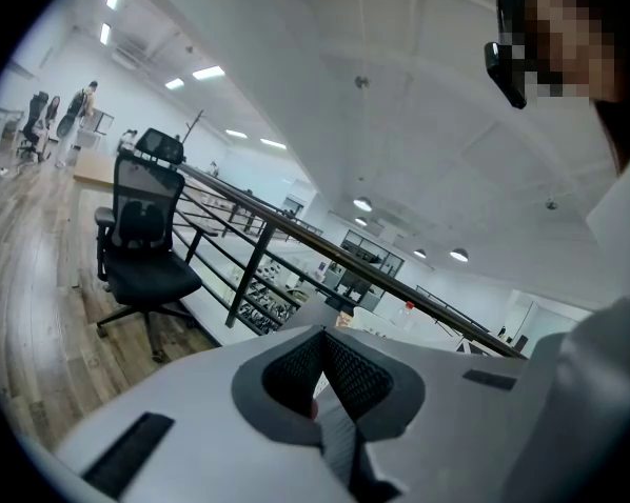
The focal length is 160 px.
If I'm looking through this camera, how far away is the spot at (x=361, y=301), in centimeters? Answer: 811.9 cm
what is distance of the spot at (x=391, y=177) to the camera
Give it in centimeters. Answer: 386.6 cm
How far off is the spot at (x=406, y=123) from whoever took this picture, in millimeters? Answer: 2225 mm
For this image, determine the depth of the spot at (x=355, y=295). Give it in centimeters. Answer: 827.9 cm
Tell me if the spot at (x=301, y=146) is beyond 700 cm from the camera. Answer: no
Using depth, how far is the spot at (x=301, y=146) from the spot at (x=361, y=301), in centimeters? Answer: 764.2 cm
